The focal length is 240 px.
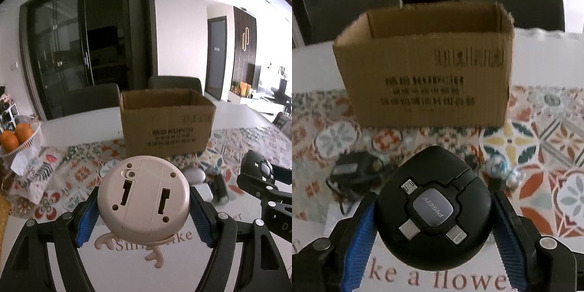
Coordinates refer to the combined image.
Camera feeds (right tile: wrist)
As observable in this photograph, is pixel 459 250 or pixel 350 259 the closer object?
pixel 350 259

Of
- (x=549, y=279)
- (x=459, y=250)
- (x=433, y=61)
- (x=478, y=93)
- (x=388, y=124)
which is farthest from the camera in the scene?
(x=388, y=124)

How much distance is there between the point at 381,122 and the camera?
36.1 centimetres

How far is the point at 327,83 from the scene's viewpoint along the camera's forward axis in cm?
51.1

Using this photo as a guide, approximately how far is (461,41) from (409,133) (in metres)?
0.170

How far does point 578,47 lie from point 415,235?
2.137 ft

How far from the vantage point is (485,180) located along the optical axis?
0.997 ft

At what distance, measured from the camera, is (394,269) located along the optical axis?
0.781 feet

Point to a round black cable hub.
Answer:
(433, 213)

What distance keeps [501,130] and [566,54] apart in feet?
1.092

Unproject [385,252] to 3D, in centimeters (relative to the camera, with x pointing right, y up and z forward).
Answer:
(-5.8, -12.0, 25.2)

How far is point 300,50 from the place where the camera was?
0.703 m

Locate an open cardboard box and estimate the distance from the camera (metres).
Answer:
(430,75), 0.289 metres

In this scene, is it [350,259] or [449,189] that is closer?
[350,259]

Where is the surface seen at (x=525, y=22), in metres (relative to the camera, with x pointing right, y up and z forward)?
(0.305, 0.422, 0.727)

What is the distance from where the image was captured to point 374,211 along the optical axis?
107mm

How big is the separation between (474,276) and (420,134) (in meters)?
0.219

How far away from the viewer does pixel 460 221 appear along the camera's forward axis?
9.8cm

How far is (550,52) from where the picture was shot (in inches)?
20.26
